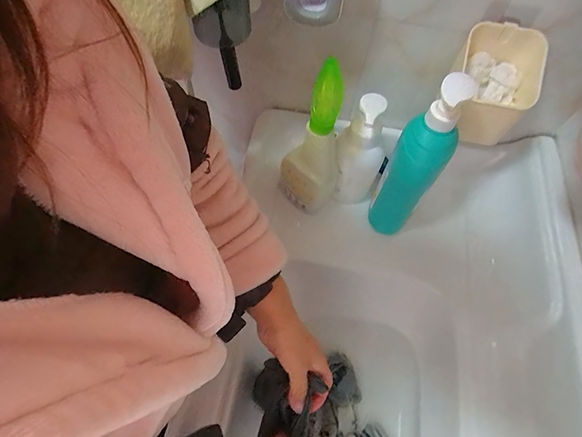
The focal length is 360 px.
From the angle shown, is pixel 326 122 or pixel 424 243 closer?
pixel 326 122

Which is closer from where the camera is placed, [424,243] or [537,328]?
[537,328]

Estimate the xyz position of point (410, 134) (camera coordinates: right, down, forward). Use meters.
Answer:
(0.152, -0.106, 0.453)

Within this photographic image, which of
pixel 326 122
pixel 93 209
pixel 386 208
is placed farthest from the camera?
pixel 386 208

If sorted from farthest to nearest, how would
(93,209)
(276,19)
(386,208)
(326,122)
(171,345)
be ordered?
(386,208), (276,19), (326,122), (171,345), (93,209)

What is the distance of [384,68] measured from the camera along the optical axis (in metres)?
0.546

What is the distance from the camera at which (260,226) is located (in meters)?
0.388

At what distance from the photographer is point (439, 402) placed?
0.520m

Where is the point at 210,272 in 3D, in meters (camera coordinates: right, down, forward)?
(-0.047, 0.032, 0.208)

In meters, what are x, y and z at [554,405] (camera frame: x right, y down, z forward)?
(0.325, 0.230, 0.439)

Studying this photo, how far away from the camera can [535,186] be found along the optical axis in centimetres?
56.8

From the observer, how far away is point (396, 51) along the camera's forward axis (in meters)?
0.519

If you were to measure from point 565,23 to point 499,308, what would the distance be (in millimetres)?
369

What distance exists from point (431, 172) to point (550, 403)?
1.059ft

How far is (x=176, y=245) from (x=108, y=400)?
0.080 meters

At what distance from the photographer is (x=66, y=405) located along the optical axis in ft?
0.499

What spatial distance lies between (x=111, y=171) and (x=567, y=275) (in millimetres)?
575

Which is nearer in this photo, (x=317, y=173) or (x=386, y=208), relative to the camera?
(x=317, y=173)

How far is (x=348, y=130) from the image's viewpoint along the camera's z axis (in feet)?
1.655

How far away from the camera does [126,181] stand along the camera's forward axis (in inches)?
7.12

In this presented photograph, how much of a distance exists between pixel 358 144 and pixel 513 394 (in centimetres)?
39.2

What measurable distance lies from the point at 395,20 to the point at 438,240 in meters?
0.338

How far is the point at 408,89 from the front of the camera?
549 millimetres
